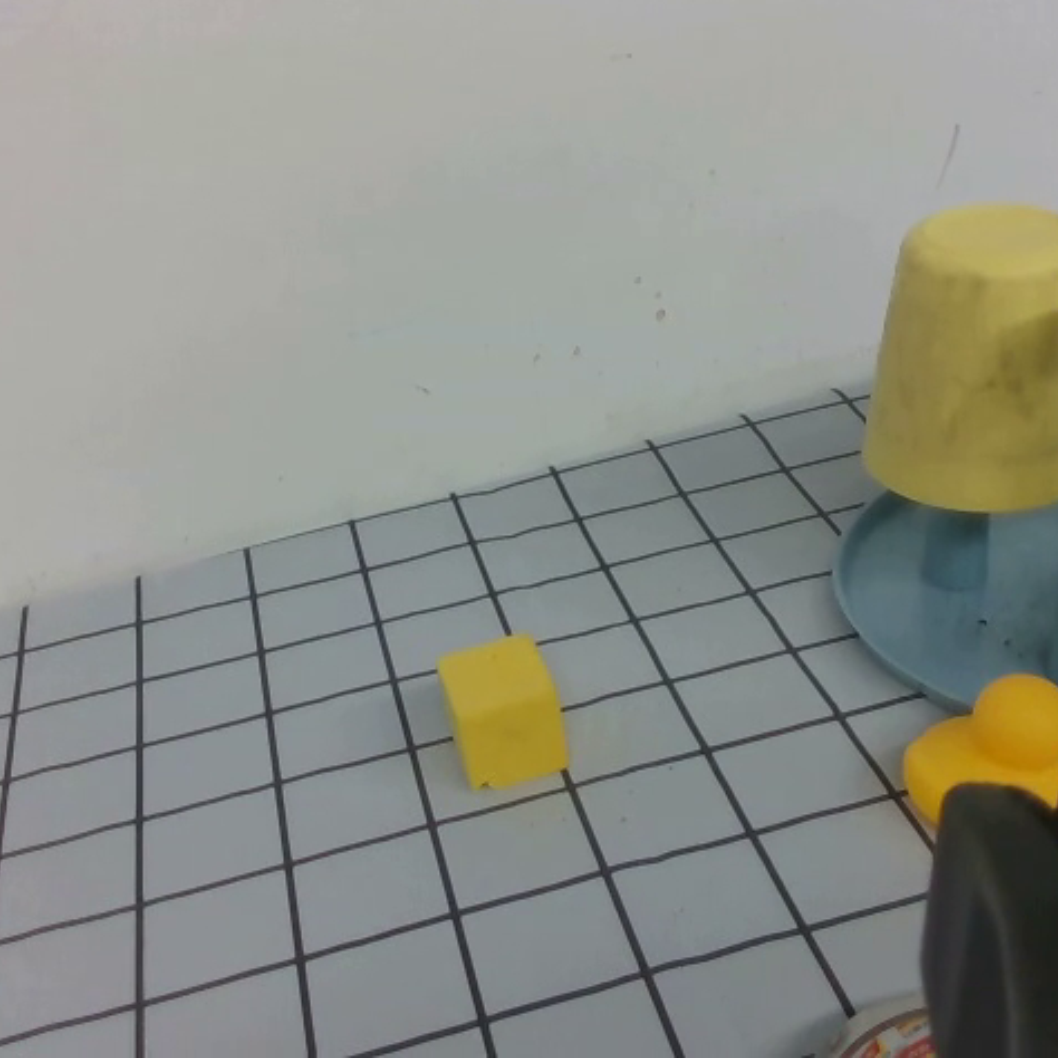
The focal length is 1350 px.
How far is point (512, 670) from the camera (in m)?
0.462
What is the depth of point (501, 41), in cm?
54.3
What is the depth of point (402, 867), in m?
0.443
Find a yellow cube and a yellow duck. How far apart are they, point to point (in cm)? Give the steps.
Yellow cube: pixel (503, 701), depth ≈ 45.0 cm
Yellow duck: pixel (1023, 724), depth ≈ 39.7 cm
Gap in the image plane ≈ 15.2 cm
Depth gap = 45.0 - 39.7 = 5.3 cm
Straight-line distance = √(gap in the image plane² + depth gap²) = √(15.2² + 5.3²) = 16.1 cm
